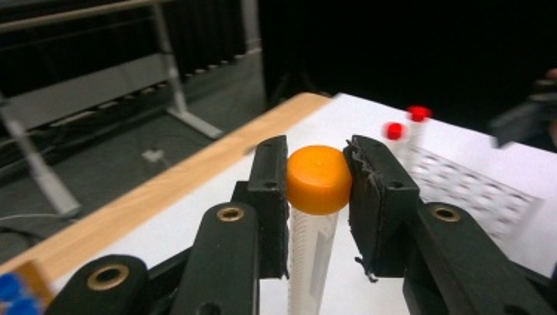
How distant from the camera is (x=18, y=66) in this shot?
1580 millimetres

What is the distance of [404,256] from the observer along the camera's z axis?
0.078 m

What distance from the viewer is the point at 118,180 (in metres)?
1.491

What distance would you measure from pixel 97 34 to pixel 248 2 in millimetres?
1264

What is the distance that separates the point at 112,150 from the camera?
169.5 cm

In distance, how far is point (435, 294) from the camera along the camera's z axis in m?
0.069

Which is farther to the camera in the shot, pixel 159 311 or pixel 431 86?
pixel 431 86

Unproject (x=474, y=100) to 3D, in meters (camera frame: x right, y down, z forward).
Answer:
(0.618, -0.180, 0.991)

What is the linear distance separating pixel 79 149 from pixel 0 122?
0.435 m

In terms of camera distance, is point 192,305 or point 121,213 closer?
point 192,305

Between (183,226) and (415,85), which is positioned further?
(415,85)

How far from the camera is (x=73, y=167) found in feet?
5.236

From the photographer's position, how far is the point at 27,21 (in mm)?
909

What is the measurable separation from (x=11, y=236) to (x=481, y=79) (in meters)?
1.741

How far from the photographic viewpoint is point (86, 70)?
1.810 meters

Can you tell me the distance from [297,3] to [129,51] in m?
1.127

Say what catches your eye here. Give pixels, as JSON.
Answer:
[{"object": "clear rack", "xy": [477, 190]}]

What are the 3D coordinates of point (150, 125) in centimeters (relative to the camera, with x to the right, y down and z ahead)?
(-73.5, -18.5, 187.7)
